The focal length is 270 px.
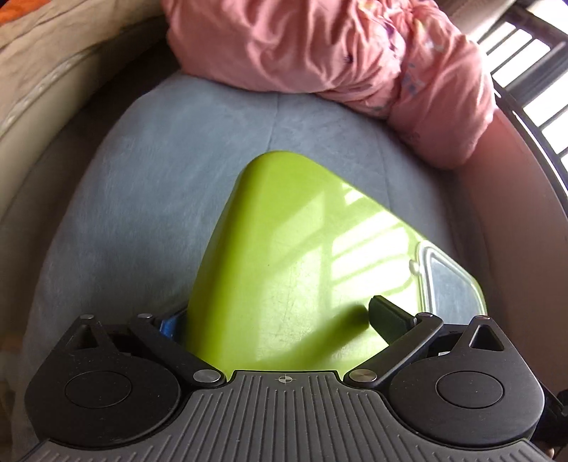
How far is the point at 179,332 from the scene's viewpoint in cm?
10.5

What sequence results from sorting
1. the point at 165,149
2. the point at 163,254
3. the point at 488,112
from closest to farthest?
the point at 163,254, the point at 165,149, the point at 488,112

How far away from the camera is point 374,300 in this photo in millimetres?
132

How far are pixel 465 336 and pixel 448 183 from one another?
82.4 cm

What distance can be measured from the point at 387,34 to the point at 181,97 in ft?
1.326

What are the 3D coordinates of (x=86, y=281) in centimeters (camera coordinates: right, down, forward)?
(-18.9, 4.4, 19.9)

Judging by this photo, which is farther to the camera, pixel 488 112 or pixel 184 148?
pixel 488 112

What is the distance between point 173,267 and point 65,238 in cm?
12.6

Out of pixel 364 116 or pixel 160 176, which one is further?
pixel 364 116

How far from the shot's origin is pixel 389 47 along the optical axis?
0.392 m

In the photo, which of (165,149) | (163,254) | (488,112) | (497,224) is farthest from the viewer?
(497,224)

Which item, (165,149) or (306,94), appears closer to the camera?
(165,149)

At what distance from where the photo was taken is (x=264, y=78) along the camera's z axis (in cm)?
41.1

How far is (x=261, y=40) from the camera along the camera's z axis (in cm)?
34.4

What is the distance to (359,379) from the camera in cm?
6.1

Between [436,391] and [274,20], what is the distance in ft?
1.584

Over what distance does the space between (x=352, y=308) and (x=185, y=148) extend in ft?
0.964

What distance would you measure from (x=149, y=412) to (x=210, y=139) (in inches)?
14.30

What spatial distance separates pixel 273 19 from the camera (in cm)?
33.0

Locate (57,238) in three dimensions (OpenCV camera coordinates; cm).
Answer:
(-23.9, 0.4, 20.4)

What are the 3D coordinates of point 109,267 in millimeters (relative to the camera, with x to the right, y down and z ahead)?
(-170, 32, 217)

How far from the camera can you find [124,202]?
0.823 ft

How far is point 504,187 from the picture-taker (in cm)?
56.0
